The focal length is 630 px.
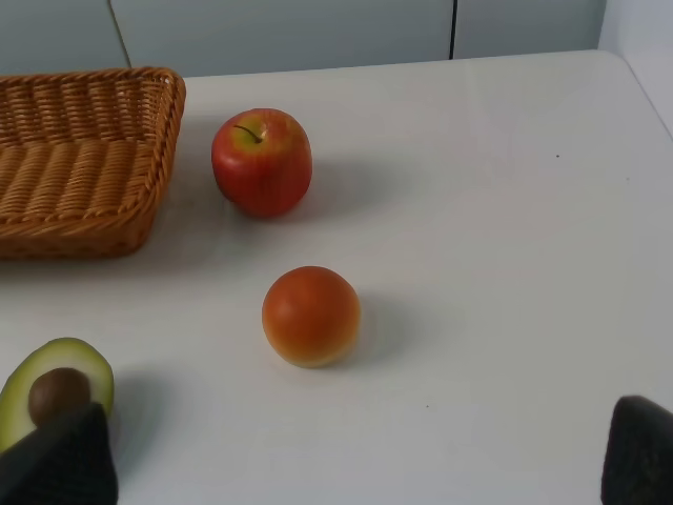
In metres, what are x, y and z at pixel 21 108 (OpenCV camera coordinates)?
(-0.277, -0.131, 0.566)

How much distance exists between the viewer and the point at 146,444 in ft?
1.286

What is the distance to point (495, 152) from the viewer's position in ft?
1.796

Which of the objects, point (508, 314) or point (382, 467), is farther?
point (508, 314)

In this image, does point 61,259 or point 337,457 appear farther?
point 61,259

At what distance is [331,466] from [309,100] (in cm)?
36.5

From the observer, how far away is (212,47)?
30.30 inches

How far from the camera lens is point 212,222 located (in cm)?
51.2

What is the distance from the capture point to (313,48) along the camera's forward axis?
0.766m

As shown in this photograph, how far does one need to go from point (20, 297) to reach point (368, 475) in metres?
0.288

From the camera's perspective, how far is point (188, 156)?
570mm

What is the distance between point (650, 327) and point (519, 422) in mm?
117

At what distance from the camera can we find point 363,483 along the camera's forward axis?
1.210ft

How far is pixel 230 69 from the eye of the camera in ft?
2.587

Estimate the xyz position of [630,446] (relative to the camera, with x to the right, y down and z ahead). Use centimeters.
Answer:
(4.9, 3.1, 10.6)

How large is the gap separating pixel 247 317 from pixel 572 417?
22.2cm

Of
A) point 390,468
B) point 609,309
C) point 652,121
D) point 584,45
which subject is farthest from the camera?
point 584,45

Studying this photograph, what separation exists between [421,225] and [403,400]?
5.98 inches

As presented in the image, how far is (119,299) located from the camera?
0.466m

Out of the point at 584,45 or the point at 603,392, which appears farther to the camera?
the point at 584,45

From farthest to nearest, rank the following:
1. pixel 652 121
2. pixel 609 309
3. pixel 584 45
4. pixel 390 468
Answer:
pixel 584 45 > pixel 652 121 > pixel 609 309 > pixel 390 468

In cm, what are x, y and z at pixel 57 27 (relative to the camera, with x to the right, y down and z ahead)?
(-32.6, -26.9, 75.2)

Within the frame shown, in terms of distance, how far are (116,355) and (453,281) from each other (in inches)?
9.52
